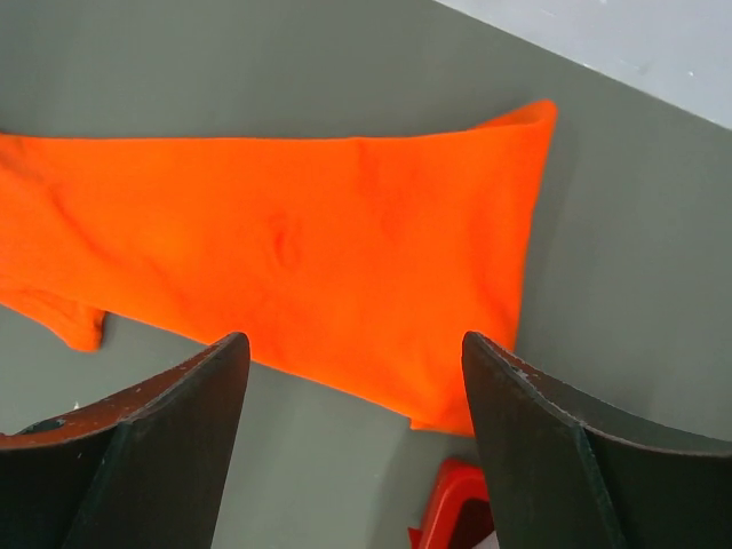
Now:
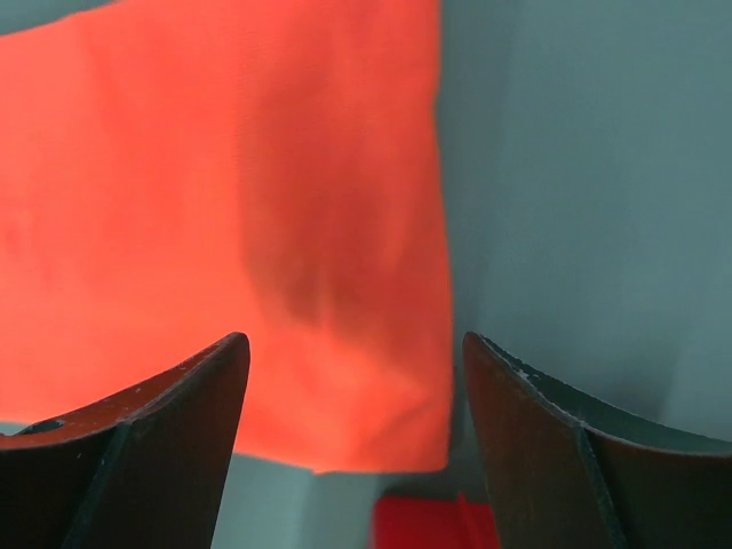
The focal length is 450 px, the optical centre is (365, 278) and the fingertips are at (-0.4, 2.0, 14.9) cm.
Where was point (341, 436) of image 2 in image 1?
[437, 400]
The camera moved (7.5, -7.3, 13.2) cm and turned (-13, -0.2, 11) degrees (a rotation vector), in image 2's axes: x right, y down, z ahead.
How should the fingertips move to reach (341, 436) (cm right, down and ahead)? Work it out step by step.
In image 1: (437, 400)
Lens distortion: small
Corrected for the turn = (437, 400) rotated by (13, 0.2, -11) degrees = (448, 280)
Shift in y = 280 - 436 = -156 px
Pixels from centre = 280 - 278 = 2 px
Depth = (focal length * move down - pixels from centre * move ahead) / shift = (450 * (-7.3) - 2 * 13.2) / (-156) = (-3285 - 26.4) / (-156) = -3311.4 / (-156) = 21.2 cm
Right of the camera = (x - centre x) * depth / focal length = (341 - 365) * 21.2 / 450 = -1.1 cm
Down from the camera = (y - centre y) * depth / focal length = (436 - 278) * 21.2 / 450 = 7.4 cm
From the fingertips = (right, down, depth) - fingertips = (-1.1, 7.4, 21.2) - (-0.4, 2.0, 14.9) = (-0.7, 5.4, 6.3) cm
Would the fingertips close on that exact spot? no
